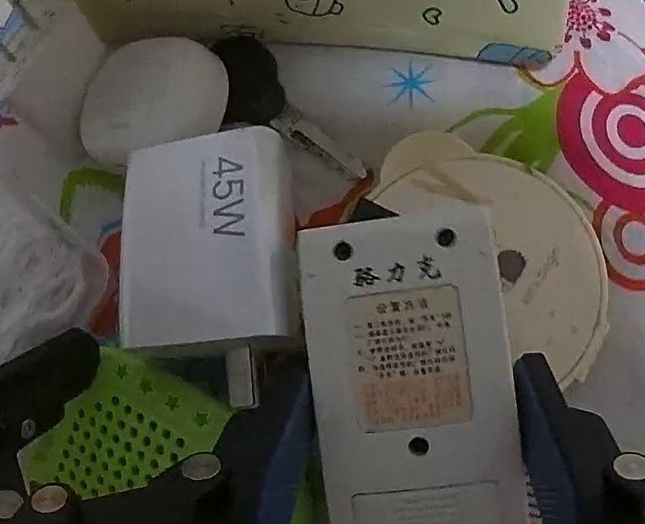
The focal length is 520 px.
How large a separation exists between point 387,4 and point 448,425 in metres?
0.11

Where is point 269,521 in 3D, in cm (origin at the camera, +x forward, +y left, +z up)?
(7.7, 1.0, -4.2)

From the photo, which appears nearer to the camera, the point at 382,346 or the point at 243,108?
the point at 382,346

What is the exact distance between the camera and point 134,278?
0.13m

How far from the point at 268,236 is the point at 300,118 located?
0.05 metres

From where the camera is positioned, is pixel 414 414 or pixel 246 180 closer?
pixel 414 414

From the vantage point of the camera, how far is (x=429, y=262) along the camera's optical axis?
0.358 ft

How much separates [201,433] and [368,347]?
0.180 feet

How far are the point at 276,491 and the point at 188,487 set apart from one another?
0.61 inches

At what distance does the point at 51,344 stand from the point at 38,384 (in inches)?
0.54

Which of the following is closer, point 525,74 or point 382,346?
point 382,346

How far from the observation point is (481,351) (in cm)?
10.3

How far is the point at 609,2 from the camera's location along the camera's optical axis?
0.523 ft

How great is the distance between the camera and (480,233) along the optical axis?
0.11 meters

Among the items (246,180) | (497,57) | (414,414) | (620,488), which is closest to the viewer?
(620,488)

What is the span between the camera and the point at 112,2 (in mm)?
156

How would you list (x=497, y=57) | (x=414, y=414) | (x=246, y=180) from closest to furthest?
(x=414, y=414)
(x=246, y=180)
(x=497, y=57)

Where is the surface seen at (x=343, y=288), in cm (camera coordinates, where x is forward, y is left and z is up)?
(11.2, -0.4, -0.6)

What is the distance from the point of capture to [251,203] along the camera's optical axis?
0.420 ft

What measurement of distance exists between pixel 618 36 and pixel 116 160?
0.582 ft

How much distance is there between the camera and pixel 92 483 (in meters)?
0.13

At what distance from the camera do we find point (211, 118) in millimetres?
151

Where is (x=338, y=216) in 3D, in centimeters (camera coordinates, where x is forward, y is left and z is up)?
(15.1, -0.4, 1.3)
